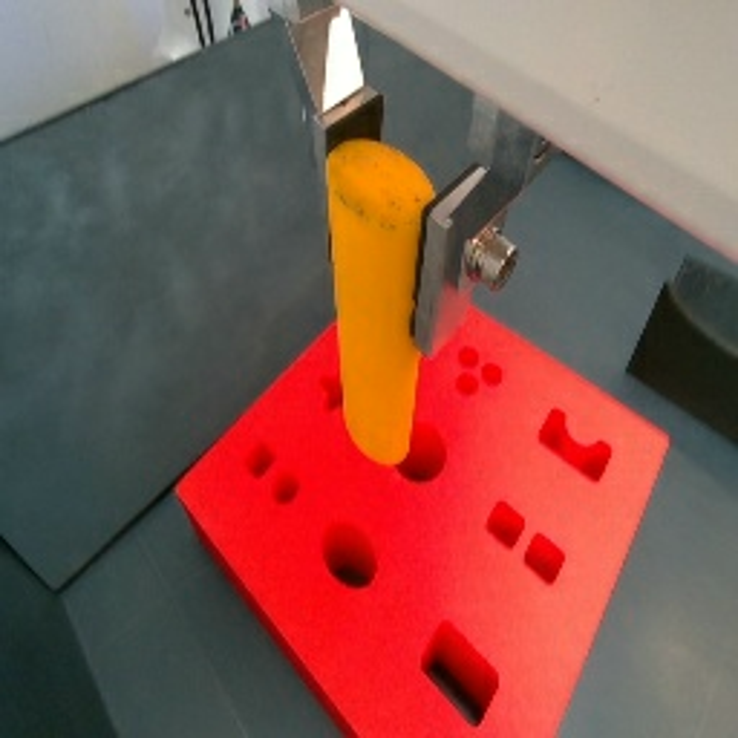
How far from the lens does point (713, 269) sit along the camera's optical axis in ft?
1.313

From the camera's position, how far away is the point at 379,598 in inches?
9.80

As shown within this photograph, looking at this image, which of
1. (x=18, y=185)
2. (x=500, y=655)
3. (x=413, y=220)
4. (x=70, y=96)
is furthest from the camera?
(x=70, y=96)

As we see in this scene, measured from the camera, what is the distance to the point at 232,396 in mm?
369

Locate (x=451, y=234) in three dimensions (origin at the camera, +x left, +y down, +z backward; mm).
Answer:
(-22, -25, -108)

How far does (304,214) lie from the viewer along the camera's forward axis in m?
0.409

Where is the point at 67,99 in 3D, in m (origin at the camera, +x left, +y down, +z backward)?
(0.506, -0.354, -0.772)

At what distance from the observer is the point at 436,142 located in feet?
1.607

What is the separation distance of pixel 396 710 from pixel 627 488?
0.173 meters

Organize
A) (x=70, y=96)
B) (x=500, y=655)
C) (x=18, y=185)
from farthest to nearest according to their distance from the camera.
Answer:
(x=70, y=96)
(x=18, y=185)
(x=500, y=655)

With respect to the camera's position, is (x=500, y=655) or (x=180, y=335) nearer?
(x=500, y=655)

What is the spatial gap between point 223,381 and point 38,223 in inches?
5.89

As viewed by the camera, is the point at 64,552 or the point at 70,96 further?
the point at 70,96

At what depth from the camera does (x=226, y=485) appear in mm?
289

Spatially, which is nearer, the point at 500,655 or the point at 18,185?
the point at 500,655

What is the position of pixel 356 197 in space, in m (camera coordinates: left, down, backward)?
(0.001, -0.035, -0.120)

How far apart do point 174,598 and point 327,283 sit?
0.758 ft

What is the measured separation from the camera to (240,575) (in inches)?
10.21

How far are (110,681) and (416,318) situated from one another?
27.5 cm

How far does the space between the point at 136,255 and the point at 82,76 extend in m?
0.626

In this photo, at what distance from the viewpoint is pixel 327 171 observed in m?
0.131

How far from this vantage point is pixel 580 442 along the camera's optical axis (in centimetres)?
29.5

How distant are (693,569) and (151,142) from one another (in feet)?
1.483
